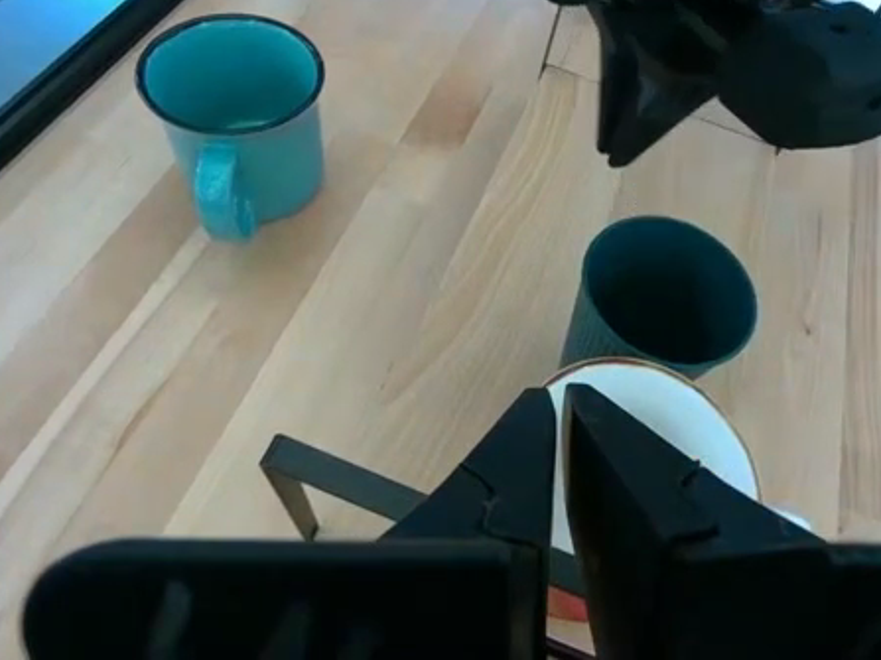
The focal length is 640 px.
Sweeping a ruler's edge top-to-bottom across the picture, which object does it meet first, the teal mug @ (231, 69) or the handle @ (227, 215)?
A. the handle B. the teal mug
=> B.
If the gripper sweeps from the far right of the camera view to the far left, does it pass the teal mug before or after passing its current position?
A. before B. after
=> B.
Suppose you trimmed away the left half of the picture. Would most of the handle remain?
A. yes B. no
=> B.
